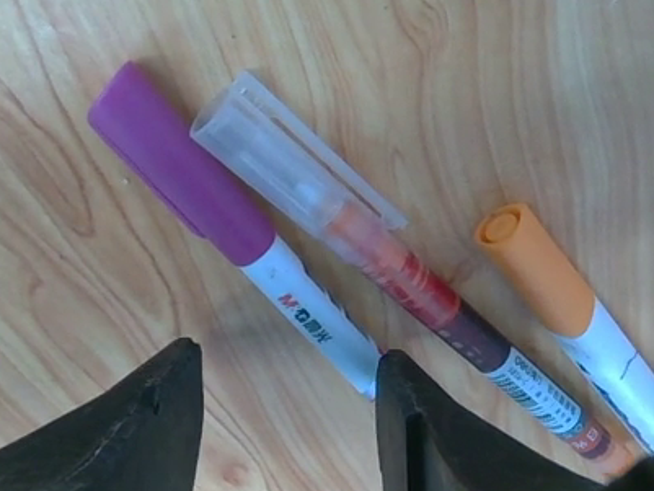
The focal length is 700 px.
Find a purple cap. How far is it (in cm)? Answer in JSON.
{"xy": [136, 121], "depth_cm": 11.6}
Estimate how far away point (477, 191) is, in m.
0.138
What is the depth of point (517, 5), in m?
0.117
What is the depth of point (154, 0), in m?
0.114
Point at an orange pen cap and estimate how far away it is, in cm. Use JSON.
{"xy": [516, 243], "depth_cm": 13.6}
